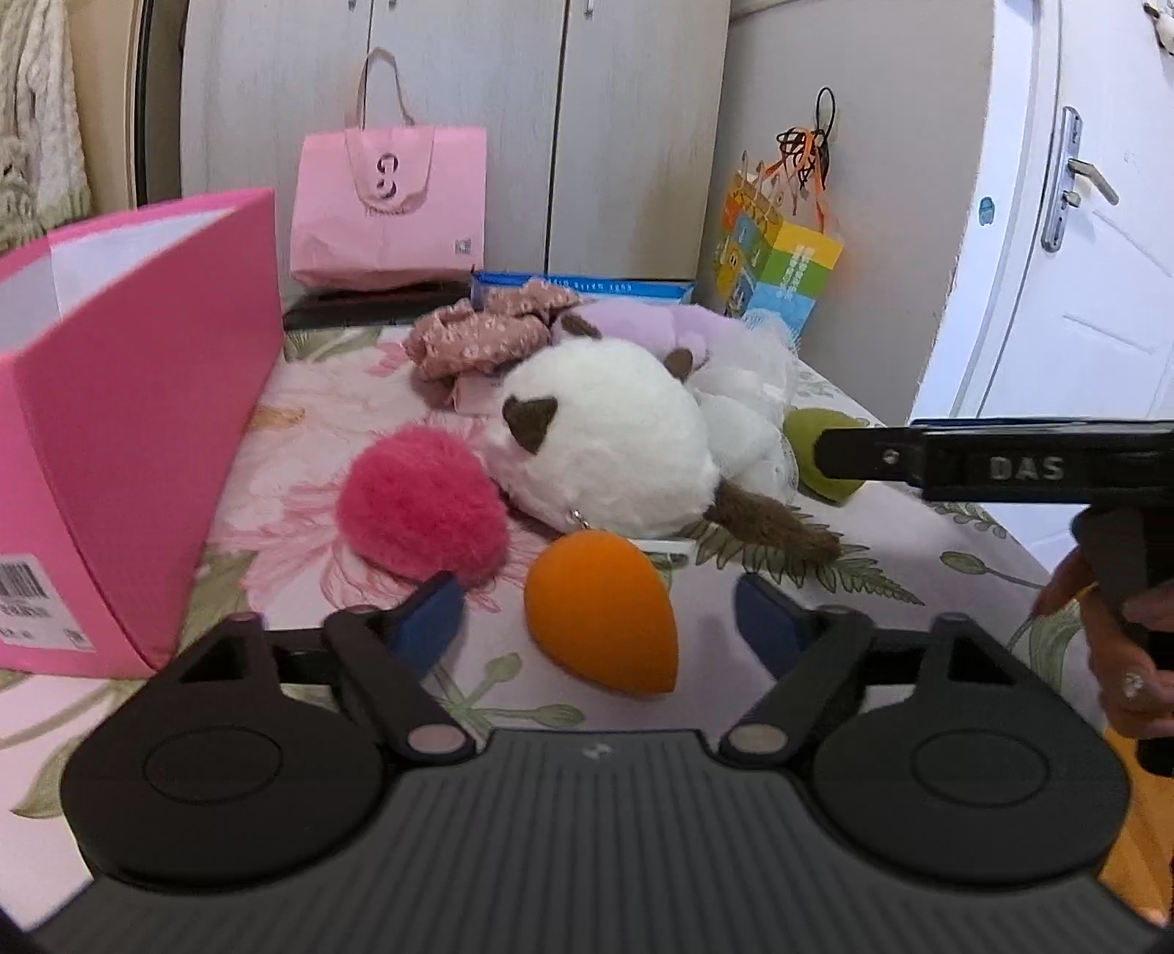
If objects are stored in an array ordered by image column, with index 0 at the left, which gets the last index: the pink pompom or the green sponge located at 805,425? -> the green sponge
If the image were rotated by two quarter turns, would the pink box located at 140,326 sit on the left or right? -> right
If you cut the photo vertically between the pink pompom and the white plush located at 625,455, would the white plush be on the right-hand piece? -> yes
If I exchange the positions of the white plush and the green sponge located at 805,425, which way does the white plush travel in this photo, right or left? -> right
